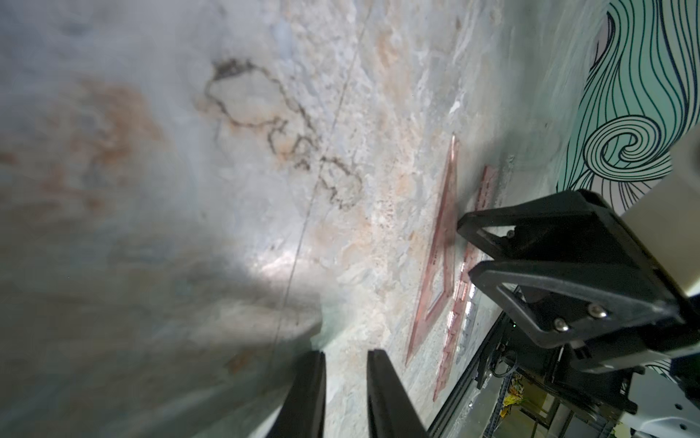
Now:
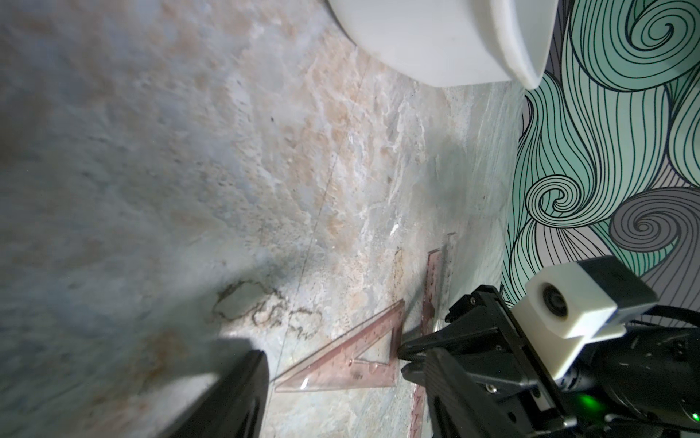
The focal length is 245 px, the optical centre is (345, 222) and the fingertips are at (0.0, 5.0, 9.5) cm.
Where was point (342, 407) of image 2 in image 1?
[377, 317]
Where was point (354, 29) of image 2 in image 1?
out of view
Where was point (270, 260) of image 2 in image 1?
[295, 53]
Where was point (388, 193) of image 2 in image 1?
[454, 44]
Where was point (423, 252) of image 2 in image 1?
[480, 160]
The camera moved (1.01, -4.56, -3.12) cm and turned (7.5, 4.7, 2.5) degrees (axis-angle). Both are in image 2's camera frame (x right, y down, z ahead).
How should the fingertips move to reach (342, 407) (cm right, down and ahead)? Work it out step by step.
Match in image 1: (377, 317)
Lens distortion: small, but non-square pixels can throw off triangulation
Depth ~ 15.1 cm
Right of the camera ~ -0.1 cm
Down from the camera ~ 10.7 cm
Offset = (right, down, depth) - fingertips = (-0.1, 10.7, 15.1) - (0.0, 5.0, 9.5) = (-0.1, 5.7, 5.6) cm
Between the fingers? no
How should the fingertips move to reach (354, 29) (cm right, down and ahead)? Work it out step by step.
Match in image 1: out of view, so can't triangulate
Depth ~ 10.1 cm
Right of the camera ~ 0.4 cm
Down from the camera ~ -7.5 cm
Offset = (right, down, depth) - fingertips = (0.4, -7.5, 10.1) - (0.0, 5.0, 9.5) = (0.4, -12.5, 0.6) cm
Between the fingers? no
